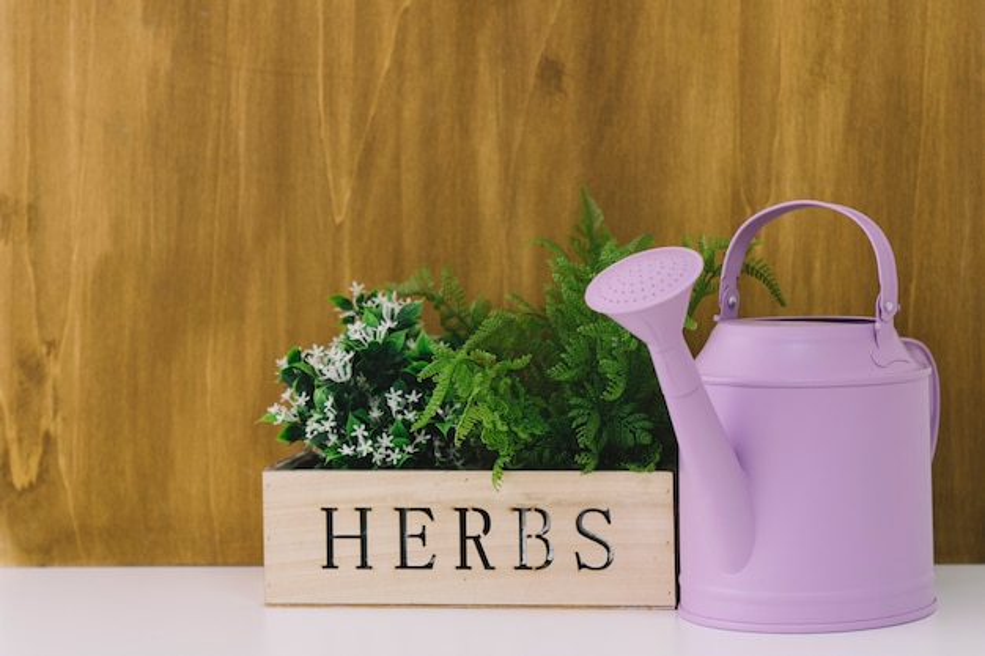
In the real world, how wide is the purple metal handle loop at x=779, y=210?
11 centimetres
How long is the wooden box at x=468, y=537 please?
27 centimetres
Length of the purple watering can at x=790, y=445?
26 centimetres
